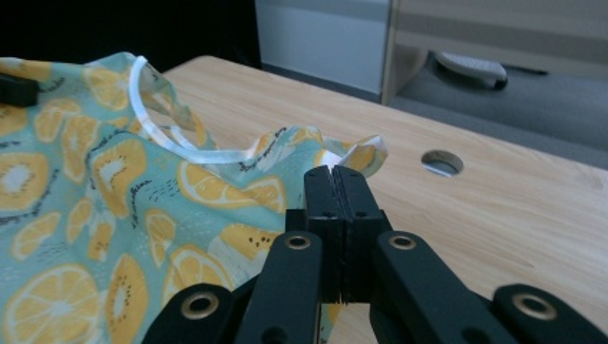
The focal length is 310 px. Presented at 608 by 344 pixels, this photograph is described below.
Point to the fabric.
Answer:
[215, 187]

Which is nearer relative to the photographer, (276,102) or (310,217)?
(310,217)

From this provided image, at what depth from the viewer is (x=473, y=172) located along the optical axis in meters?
0.365

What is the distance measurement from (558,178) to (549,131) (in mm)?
1246

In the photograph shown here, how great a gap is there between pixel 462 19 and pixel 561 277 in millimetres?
1201

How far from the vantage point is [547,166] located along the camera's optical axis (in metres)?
0.365

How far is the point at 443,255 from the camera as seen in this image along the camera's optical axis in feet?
0.942

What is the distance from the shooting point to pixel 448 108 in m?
1.496

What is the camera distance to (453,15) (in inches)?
46.78

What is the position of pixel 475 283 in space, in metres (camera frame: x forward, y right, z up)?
(0.266, 0.147, -0.096)

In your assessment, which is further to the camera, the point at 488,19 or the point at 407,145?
the point at 488,19

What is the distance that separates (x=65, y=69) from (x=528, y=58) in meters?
1.379

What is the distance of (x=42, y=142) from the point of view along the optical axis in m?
0.238

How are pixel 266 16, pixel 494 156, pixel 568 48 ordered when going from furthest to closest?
pixel 266 16 > pixel 568 48 > pixel 494 156

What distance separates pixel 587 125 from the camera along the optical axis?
4.356 feet

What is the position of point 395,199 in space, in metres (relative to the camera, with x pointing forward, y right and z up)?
(0.341, 0.100, -0.031)

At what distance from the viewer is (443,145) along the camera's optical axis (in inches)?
16.01

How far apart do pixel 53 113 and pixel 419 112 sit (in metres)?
1.471
